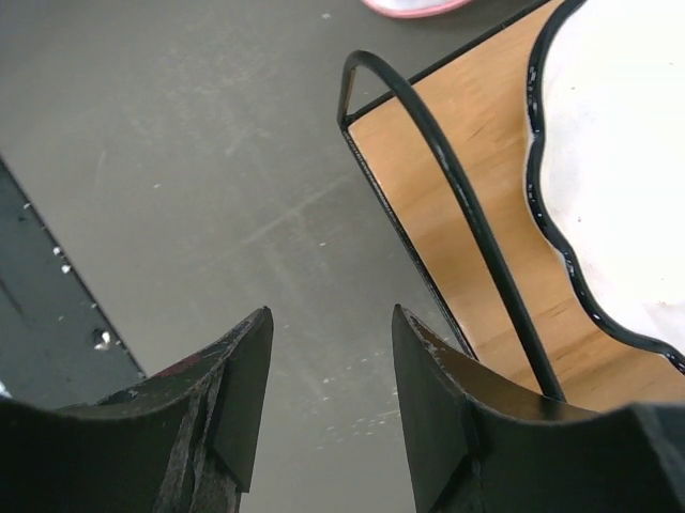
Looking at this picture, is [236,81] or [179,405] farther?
[236,81]

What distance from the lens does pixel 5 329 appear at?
360mm

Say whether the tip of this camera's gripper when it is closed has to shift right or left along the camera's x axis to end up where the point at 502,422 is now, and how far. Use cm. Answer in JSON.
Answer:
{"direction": "right", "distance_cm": 2.4}

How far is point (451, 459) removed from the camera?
0.072 m

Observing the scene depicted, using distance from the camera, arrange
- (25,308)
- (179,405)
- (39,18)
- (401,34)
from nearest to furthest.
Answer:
(179,405)
(401,34)
(39,18)
(25,308)

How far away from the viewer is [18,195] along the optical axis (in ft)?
1.139

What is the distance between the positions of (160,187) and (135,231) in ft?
0.139

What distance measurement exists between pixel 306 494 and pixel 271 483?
0.032m

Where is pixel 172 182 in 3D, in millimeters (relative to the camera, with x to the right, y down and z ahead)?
(-136, -62, 334)

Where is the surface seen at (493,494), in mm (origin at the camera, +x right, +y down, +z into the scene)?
(22, 34, 60)

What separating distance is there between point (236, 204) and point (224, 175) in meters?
0.024

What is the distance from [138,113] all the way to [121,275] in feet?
0.434

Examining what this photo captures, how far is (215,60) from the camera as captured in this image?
1.044 feet

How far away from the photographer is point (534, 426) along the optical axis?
0.043 m

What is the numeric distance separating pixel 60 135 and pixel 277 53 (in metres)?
0.191

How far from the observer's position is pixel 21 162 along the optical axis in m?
0.345

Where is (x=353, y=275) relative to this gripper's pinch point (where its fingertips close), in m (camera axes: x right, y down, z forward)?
(0.013, -0.008, 0.181)

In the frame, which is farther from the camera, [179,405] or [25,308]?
[25,308]

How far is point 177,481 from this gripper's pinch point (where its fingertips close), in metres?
0.090

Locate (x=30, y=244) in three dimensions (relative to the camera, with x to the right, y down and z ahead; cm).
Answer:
(-26.4, -1.3, 35.1)

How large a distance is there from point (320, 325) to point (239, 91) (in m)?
0.193

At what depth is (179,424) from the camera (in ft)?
0.208

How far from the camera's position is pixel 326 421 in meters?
0.348

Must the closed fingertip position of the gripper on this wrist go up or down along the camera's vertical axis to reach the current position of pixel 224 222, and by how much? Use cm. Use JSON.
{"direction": "up", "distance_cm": 5.0}

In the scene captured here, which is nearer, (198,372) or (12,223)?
(198,372)

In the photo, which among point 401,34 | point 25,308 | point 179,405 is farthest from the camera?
point 25,308

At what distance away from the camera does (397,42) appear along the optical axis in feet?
0.995
